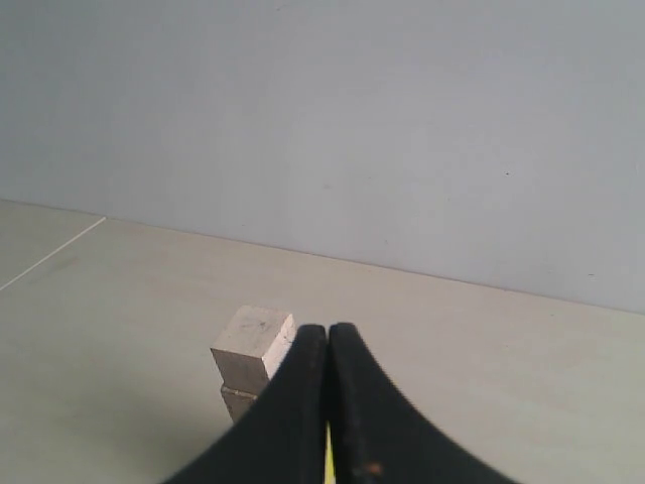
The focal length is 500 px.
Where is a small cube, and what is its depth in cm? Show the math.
Position in the image: (249, 350)
Edges: (227, 387), (272, 310)
Span in pixels = sqrt((272 - 227)**2 + (387 - 310)**2) = 89 px
Real span ~ 5.9 cm
Depth = focal length * real span / span in pixels = 500 * 5.9 / 89 = 33.1 cm
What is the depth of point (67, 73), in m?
0.819
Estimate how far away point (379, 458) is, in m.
0.065
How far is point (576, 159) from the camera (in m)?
0.516
